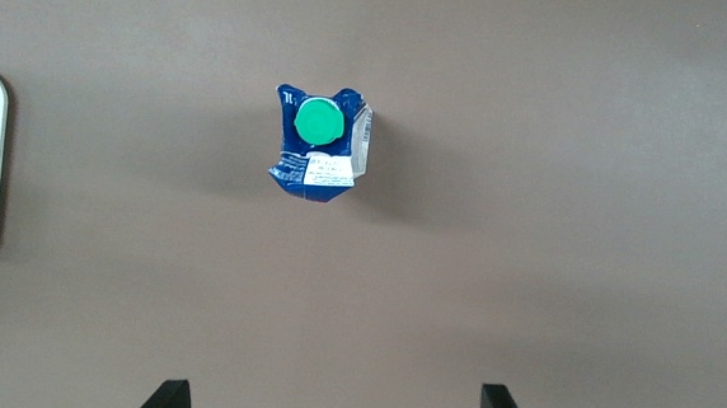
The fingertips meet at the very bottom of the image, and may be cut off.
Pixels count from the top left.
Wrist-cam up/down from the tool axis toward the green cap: up
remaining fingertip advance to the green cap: 18.9 centimeters
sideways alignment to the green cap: left: 2.3 centimeters
